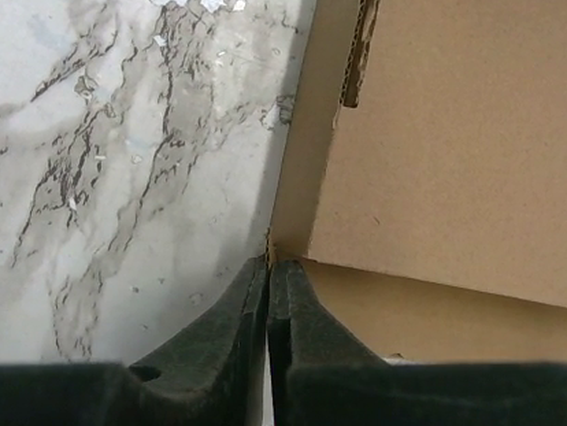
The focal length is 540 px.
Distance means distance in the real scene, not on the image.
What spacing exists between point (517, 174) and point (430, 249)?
3.6 centimetres

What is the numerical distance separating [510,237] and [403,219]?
37 mm

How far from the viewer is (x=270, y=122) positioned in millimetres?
164

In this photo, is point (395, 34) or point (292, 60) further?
point (292, 60)

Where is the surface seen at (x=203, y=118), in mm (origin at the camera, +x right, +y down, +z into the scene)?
(-23, -27, 156)

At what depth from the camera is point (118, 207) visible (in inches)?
5.91

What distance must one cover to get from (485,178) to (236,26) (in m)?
0.09

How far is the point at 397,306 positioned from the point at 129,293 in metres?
0.08

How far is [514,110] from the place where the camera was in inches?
6.05

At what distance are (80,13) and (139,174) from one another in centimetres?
4.5

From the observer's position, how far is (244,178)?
6.38 inches

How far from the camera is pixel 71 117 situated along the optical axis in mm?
144

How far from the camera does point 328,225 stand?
0.14m

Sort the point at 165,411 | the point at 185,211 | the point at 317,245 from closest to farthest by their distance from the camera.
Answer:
1. the point at 165,411
2. the point at 317,245
3. the point at 185,211

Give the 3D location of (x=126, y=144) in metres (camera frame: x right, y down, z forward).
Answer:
(-0.043, -0.019, 0.150)

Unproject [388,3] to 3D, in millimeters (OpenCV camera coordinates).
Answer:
(27, -54, 137)

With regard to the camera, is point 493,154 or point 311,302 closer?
point 311,302

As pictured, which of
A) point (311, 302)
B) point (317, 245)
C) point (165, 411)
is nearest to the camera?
point (165, 411)

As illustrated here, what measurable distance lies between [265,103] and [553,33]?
0.09 m

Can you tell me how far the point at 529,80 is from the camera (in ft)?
0.51

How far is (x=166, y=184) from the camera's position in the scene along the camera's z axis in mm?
154

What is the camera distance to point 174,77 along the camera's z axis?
15.3 cm

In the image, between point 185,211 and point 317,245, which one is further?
point 185,211
